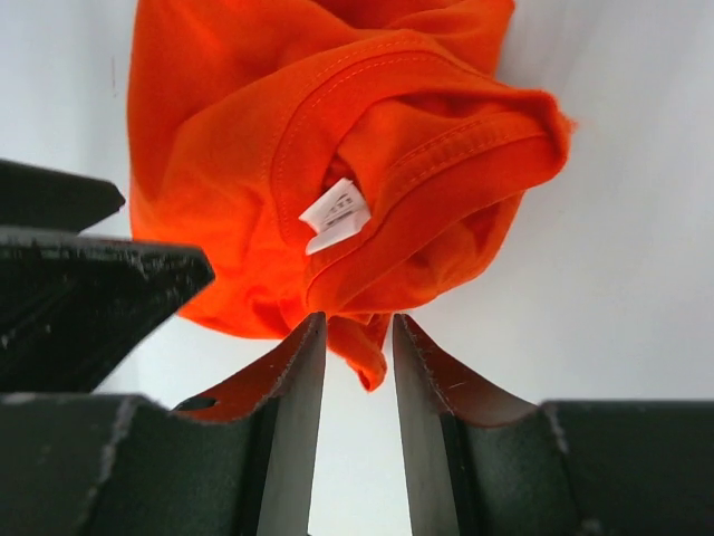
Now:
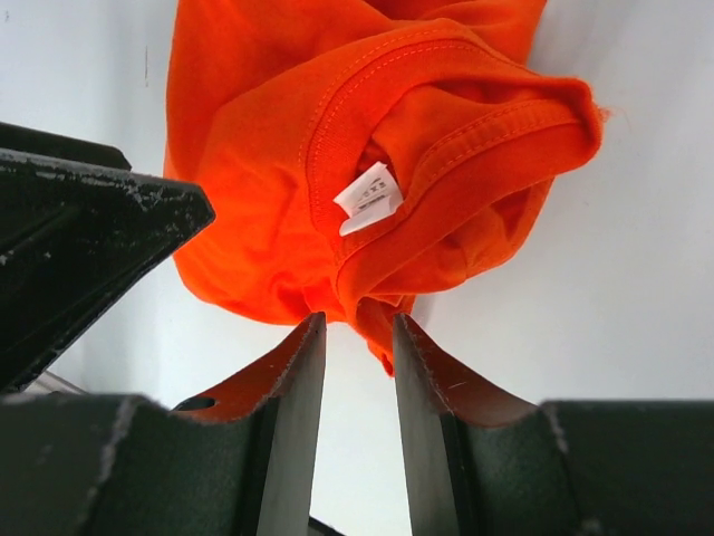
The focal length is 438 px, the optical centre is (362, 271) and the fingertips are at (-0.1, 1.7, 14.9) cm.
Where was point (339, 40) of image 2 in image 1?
[302, 52]
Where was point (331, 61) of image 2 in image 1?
[293, 75]
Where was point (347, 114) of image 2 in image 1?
[310, 129]
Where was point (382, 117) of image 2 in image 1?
[345, 133]
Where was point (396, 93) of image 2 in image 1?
[359, 107]
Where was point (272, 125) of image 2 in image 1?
[235, 141]
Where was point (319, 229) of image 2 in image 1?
[289, 244]
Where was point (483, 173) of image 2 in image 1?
[450, 189]
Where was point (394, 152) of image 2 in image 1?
[359, 168]
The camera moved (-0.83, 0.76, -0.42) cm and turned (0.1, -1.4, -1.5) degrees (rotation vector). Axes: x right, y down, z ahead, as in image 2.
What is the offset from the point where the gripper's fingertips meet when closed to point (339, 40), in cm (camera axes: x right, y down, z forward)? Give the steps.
Same point in image 1: (302, 52)
Lens distortion: small
Corrected for the turn = (302, 52) rotated by (-0.1, 1.4, 1.5) degrees = (319, 52)
Shift in x = 319 - 339 = -20 px
Pixels from centre = 319 - 362 = -43 px
Depth = (focal length * move right - pixels from centre * move ahead) / shift = (438 * (-0.83) - (-43) * (-0.42)) / (-20) = (-363.54 - 18.06) / (-20) = -381.6 / (-20) = 19.1 cm
Right of the camera = (x - centre x) * depth / focal length = (339 - 362) * 19.1 / 438 = -1.0 cm
Down from the camera = (y - centre y) * depth / focal length = (40 - 271) * 19.1 / 438 = -10.1 cm
From the fingertips = (right, down, depth) - fingertips = (-1.0, -10.1, 19.1) - (-0.1, 1.7, 14.9) = (-0.9, -11.8, 4.2) cm
Is that point where the fingertips would close? no
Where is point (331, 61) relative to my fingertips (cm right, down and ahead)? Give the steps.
Same point in image 1: (293, 75)
Lens distortion: small
Corrected for the turn = (293, 75) rotated by (-0.1, 1.4, 1.5) degrees = (309, 75)
Shift in x = 309 - 331 = -22 px
Pixels from centre = 309 - 362 = -53 px
Depth = (focal length * move right - pixels from centre * move ahead) / shift = (438 * (-0.83) - (-53) * (-0.42)) / (-22) = (-363.54 - 22.26) / (-22) = -385.8 / (-22) = 17.5 cm
Right of the camera = (x - centre x) * depth / focal length = (331 - 362) * 17.5 / 438 = -1.2 cm
Down from the camera = (y - centre y) * depth / focal length = (61 - 271) * 17.5 / 438 = -8.4 cm
From the fingertips = (right, down, depth) - fingertips = (-1.2, -8.4, 17.5) - (-0.1, 1.7, 14.9) = (-1.1, -10.1, 2.6) cm
Is that point where the fingertips would close? no
